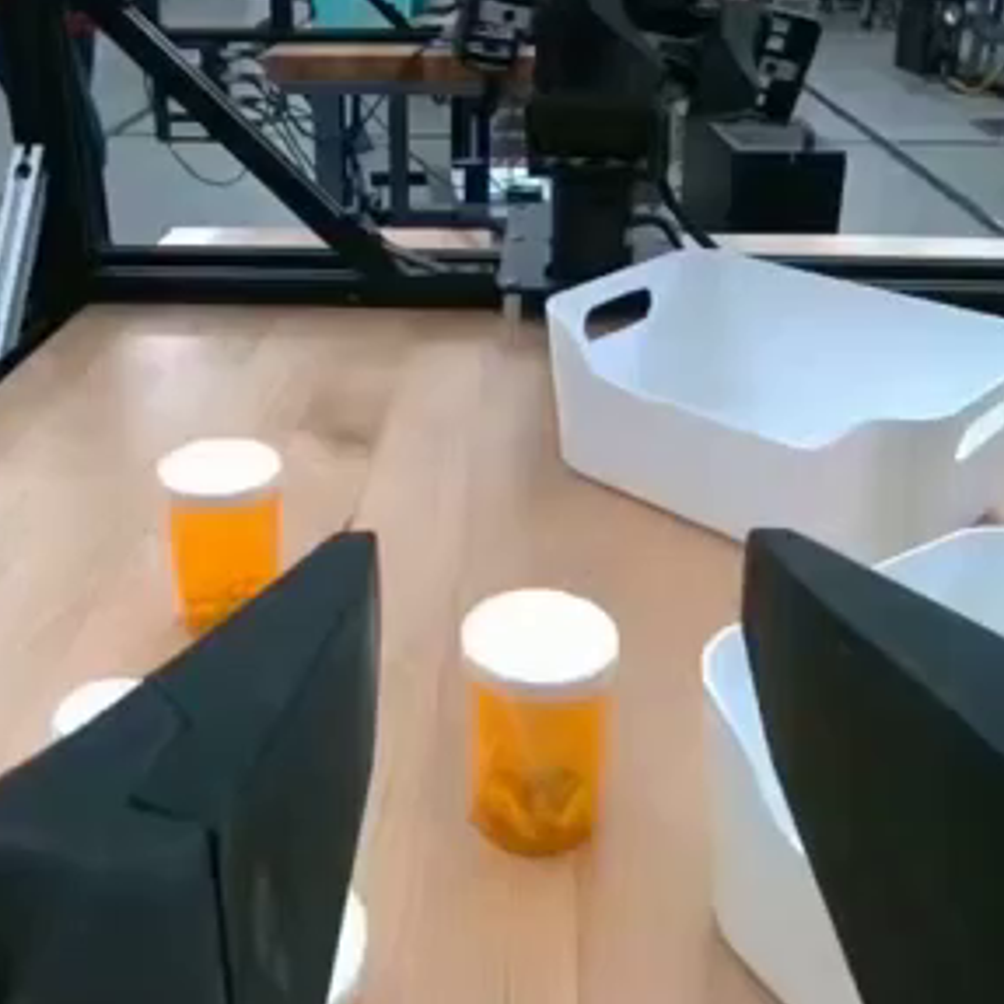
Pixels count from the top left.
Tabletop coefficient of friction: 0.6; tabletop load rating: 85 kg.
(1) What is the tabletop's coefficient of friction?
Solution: The tabletop's coefficient of friction is 0.6.
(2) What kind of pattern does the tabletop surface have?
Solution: Light wood grain
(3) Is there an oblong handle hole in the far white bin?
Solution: Yes, the far white bin has an oblong handle hole.
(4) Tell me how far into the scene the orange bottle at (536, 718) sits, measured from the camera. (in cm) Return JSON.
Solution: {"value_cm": 31.5}
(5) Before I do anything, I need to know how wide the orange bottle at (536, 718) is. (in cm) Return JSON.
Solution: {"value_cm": 4.1}
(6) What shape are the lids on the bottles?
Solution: Round and flat
